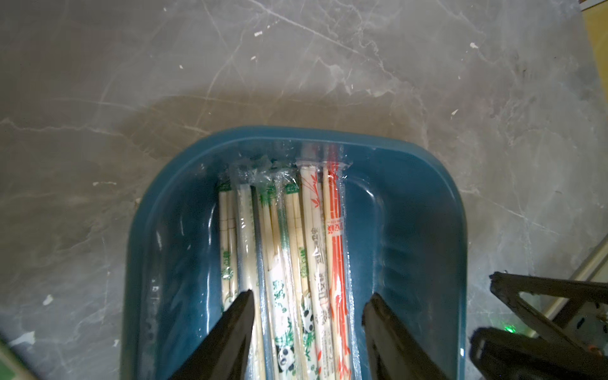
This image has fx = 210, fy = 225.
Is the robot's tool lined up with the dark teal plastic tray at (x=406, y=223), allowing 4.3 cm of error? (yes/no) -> no
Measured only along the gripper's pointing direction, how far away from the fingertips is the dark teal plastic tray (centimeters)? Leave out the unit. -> 6.1
